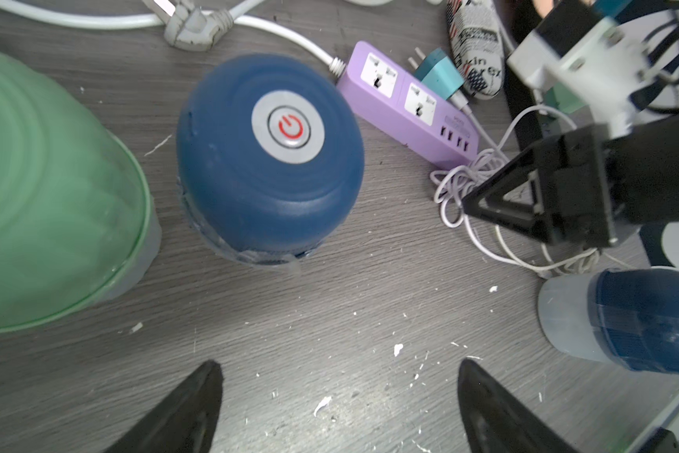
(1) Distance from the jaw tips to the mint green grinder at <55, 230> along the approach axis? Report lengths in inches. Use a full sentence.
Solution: Along the gripper's pointing direction, the mint green grinder at <55, 230> lies ahead of the fingertips by 0.4 in.
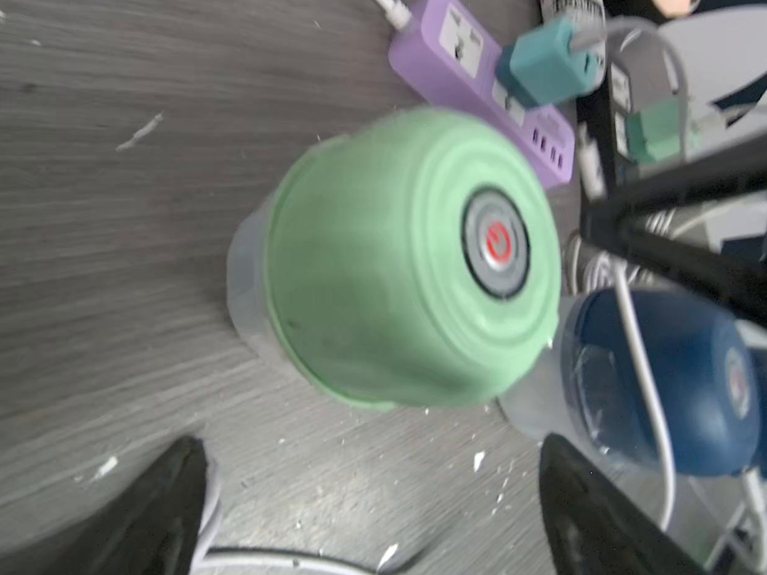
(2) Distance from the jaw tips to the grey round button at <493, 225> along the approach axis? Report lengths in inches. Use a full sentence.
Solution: Along the gripper's pointing direction, the grey round button at <493, 225> lies ahead of the fingertips by 1.2 in.
